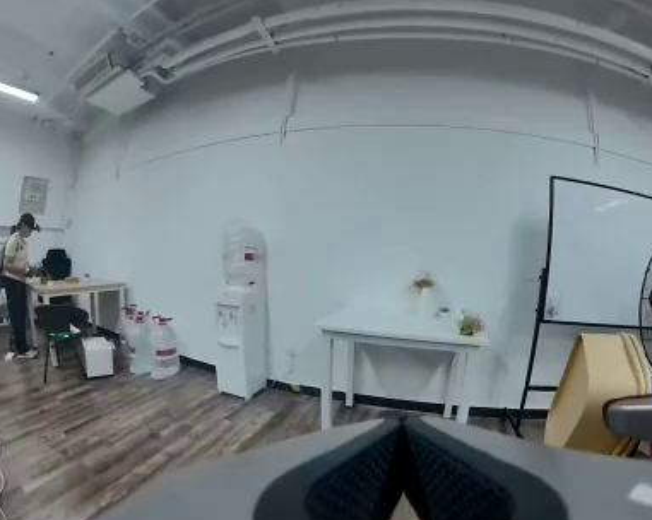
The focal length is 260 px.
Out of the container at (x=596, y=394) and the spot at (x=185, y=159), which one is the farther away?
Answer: the spot at (x=185, y=159)
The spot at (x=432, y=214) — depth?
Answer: about 5.7 ft
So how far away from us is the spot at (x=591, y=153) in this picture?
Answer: about 4.3 ft
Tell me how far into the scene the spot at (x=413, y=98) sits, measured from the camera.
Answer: about 6.1 ft
